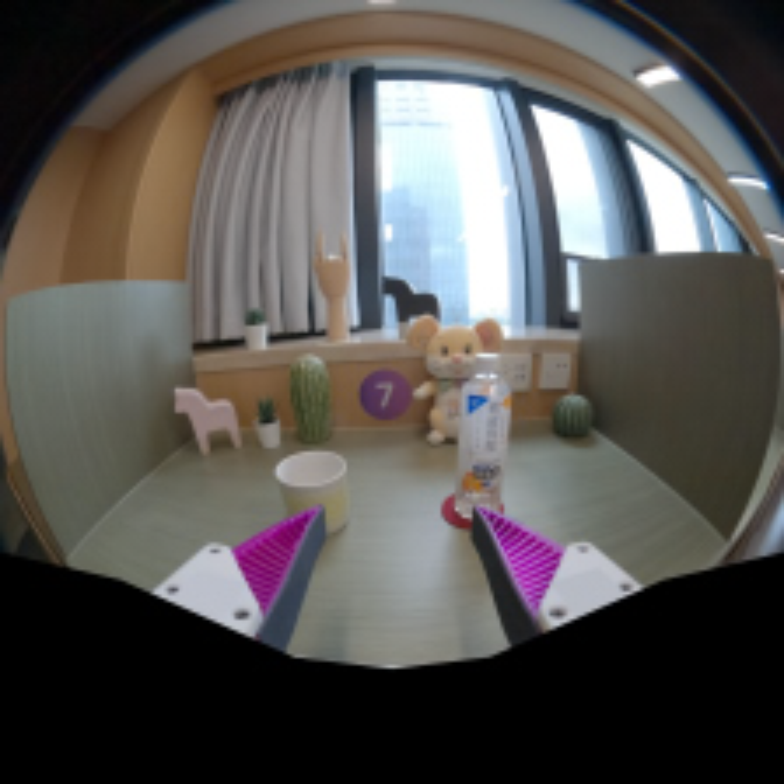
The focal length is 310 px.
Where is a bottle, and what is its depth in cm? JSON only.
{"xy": [484, 404], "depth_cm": 33.0}
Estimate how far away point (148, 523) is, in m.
0.327
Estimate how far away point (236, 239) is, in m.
0.834
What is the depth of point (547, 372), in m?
0.693
